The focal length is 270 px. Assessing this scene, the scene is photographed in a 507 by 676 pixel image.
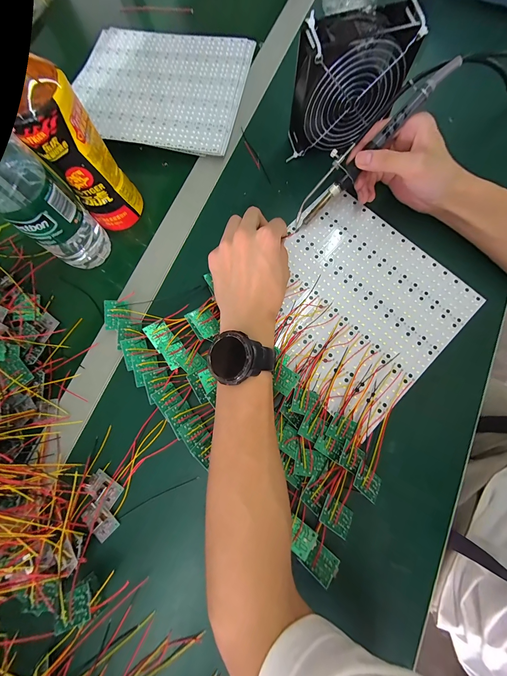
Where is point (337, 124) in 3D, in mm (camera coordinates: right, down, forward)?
(106, -268, 335)

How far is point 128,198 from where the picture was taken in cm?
33.5

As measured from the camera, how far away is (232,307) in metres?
0.267

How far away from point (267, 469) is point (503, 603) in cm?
36.1

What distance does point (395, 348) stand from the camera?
0.310 m

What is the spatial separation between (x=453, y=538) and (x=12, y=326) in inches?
24.57

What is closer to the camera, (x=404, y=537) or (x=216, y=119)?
(x=404, y=537)

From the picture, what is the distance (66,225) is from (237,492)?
31.2 centimetres

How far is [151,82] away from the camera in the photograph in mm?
400

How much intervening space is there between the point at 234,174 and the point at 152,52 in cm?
27.3

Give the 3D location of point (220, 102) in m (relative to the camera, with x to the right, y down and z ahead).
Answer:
(-0.048, -0.340, 0.384)

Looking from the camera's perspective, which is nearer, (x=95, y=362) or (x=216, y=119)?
(x=95, y=362)

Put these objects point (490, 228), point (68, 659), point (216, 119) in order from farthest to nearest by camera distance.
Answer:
point (216, 119) > point (490, 228) > point (68, 659)

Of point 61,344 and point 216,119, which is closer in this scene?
point 61,344

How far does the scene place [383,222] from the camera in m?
0.343

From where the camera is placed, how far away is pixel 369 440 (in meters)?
0.288

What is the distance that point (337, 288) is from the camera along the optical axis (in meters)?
0.328

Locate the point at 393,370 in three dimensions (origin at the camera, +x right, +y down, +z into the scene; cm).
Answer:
(16.1, 3.8, 30.6)

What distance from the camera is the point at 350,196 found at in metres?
0.351

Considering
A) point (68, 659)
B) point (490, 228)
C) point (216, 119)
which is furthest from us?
point (216, 119)

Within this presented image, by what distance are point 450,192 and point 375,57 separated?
0.158 metres

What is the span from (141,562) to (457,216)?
512mm

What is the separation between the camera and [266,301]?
0.264m
